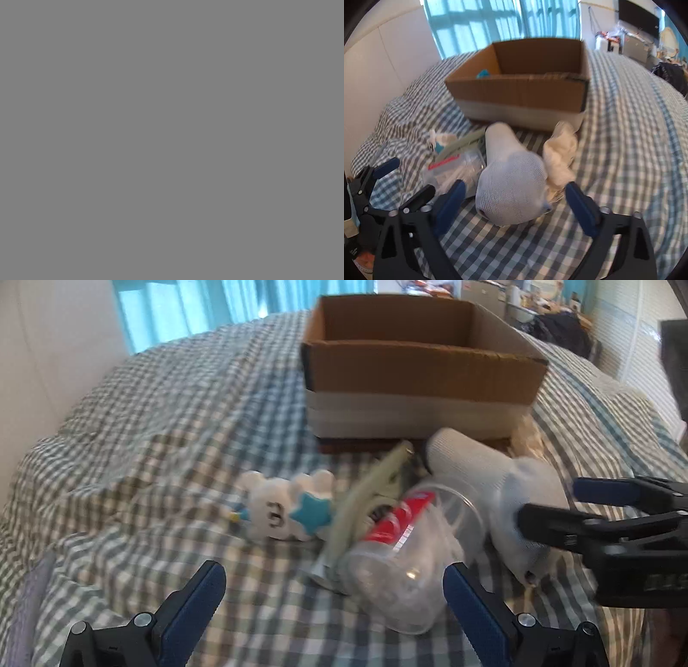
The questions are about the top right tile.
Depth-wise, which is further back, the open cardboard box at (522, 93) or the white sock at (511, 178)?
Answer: The open cardboard box.
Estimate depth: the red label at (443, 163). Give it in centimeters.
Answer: 15.3 centimeters.
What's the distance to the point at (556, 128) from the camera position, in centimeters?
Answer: 15.2 centimeters.
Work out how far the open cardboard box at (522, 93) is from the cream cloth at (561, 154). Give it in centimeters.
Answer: 8.4 centimeters.
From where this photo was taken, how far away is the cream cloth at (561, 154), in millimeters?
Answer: 146 millimeters.
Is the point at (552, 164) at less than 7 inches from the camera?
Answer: Yes.
